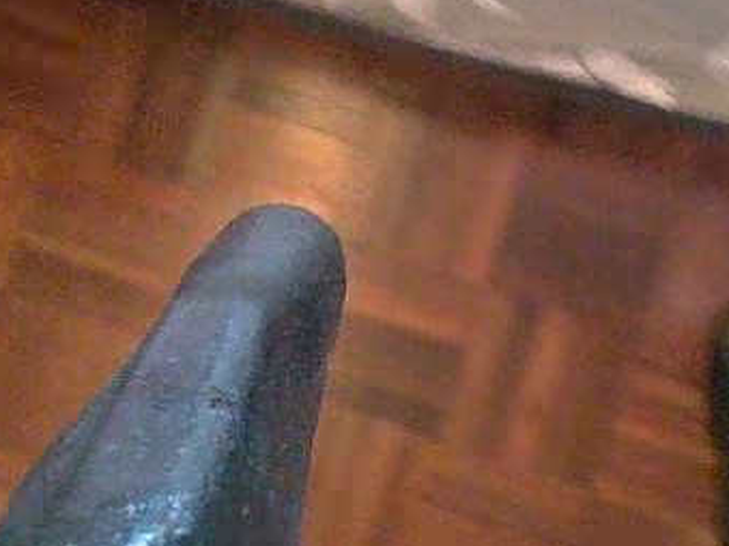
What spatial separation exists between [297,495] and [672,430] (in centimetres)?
62.2

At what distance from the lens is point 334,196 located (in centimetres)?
68.6

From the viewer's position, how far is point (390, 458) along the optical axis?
2.257 ft

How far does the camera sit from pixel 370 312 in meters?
0.686

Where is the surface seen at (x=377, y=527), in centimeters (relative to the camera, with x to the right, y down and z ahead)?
(1.1, 19.8, 69.2)

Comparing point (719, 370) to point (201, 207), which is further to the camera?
point (201, 207)

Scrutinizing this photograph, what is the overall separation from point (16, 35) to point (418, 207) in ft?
1.259

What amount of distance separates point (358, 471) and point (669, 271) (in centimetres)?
28.8

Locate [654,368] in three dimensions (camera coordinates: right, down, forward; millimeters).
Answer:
(222, 75, 650)

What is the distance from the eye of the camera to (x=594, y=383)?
657 mm

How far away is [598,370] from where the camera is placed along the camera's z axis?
2.155 ft

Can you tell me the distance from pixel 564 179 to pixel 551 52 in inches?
8.34

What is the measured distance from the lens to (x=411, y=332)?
68.1 centimetres

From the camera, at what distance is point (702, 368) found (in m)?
0.644

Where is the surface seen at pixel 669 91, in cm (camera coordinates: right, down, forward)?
(16.6, -10.0, 45.2)

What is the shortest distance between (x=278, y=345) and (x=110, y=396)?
0.046 feet

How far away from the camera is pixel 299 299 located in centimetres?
8.6

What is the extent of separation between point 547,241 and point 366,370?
173 mm

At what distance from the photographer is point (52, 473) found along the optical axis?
0.210ft
